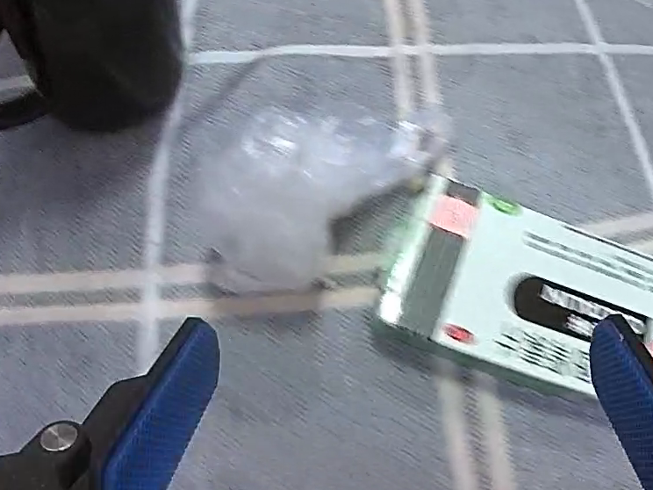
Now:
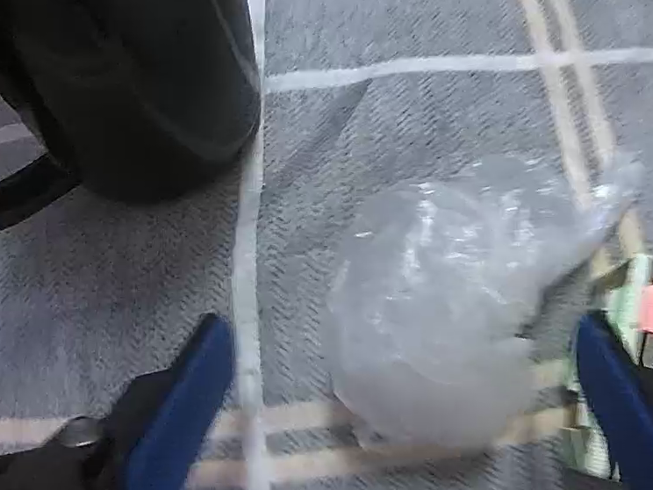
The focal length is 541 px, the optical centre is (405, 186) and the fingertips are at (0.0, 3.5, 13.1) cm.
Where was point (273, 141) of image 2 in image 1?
[188, 95]
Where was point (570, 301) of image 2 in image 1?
[388, 212]
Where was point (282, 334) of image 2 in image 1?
[178, 218]
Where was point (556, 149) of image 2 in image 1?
[393, 111]
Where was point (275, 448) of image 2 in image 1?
[163, 295]
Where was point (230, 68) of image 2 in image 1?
[163, 46]
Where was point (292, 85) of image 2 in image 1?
[207, 60]
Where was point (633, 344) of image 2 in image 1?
[422, 234]
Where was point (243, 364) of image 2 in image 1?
[150, 237]
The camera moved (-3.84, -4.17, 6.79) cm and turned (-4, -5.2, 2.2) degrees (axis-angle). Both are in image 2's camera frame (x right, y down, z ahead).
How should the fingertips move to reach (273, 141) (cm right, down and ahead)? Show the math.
Same point in image 1: (188, 95)
Lens distortion: too large to triangulate
Estimated depth: about 18.0 cm
Right of the camera = (x - centre x) * depth / focal length = (273 - 405) * 18.0 / 541 = -4.4 cm
Down from the camera = (y - centre y) * depth / focal length = (141 - 186) * 18.0 / 541 = -1.5 cm
Offset = (right, down, depth) - fingertips = (-4.4, -1.5, 18.0) - (0.0, 3.5, 13.1) = (-4.4, -5.0, 4.9) cm
Would closing now pinch that exact spot? no
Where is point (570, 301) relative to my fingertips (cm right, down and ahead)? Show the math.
Same point in image 1: (388, 212)
Lens distortion: small
Without the rotation = (388, 212) rotated by (4, 5.2, -2.2) degrees = (437, 174)
Disparity in x = 437 - 570 = -133 px
Pixels from centre = 437 - 405 = 32 px
Depth = (focal length * move right - pixels from centre * move ahead) / disparity = (541 * (-3.84) - 32 * 6.79) / (-133) = (-2077.44 - 217.28) / (-133) = -2294.72 / (-133) = 17.3 cm
Right of the camera: about 5.6 cm
Down from the camera: about 3.9 cm
Offset = (right, down, depth) - fingertips = (5.6, 3.9, 17.3) - (0.0, 3.5, 13.1) = (5.6, 0.4, 4.2) cm
Would closing now pinch that exact spot? no
